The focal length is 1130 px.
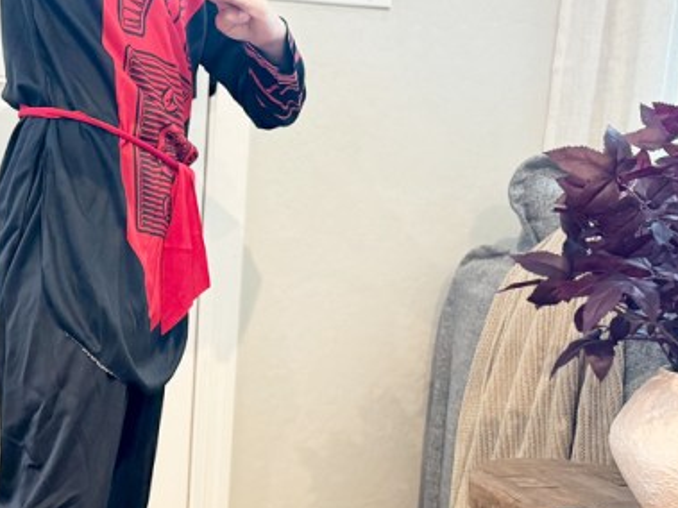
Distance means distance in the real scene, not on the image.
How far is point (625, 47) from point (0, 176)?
123 centimetres

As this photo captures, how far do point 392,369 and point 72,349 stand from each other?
95 centimetres

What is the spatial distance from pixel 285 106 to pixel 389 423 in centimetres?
81

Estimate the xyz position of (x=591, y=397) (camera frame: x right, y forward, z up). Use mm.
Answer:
(337, 1609, -196)

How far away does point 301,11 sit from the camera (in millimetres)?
1874

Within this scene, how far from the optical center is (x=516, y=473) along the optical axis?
55.9 inches

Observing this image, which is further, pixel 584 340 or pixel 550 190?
pixel 550 190

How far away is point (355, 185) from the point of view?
1.96 metres

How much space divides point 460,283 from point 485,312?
0.38 ft

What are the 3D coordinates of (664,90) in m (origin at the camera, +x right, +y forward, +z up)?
(0.54, 2.01, 0.28)

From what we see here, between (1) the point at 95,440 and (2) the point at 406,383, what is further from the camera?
(2) the point at 406,383

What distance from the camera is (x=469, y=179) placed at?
2050 millimetres

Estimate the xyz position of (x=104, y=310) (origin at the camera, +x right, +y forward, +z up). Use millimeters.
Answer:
(-244, 1156, -59)

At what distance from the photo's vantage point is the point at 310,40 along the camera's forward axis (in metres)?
1.89

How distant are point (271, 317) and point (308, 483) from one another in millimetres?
305

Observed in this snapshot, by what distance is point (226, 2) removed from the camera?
46.5 inches

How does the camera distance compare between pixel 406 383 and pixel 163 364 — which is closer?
pixel 163 364

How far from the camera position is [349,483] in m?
2.01

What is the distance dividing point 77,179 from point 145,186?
0.08m

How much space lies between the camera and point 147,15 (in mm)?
1206

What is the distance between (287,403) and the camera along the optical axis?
1943 mm
